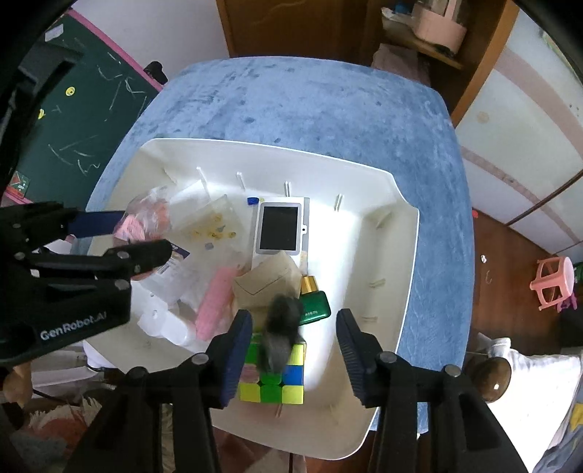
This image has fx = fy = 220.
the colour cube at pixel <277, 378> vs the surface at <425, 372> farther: the colour cube at pixel <277, 378>
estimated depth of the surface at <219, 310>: 21.7 cm
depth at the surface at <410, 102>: 31.7 cm
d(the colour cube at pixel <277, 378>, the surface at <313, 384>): 6.7 cm
